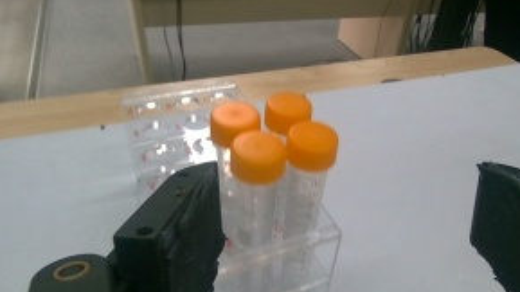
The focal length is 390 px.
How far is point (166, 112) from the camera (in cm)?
24.9
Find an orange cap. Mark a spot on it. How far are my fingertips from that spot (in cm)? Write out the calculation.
Where the fingertips would meet: pixel (342, 189), depth ≈ 11.2 cm
Orange cap: pixel (234, 119), depth ≈ 15.9 cm
Forward = object depth − fingertip depth = 15.9 − 11.2 = 4.7 cm
Right of the fingertips ≈ -3.9 cm
Down from the fingertips ≈ -2.7 cm
Total distance = √(forward² + right² + down²) = √(4.7² + (-3.9)² + (-2.7)²) = 6.7 cm
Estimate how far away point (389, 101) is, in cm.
43.2
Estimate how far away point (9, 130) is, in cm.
36.1
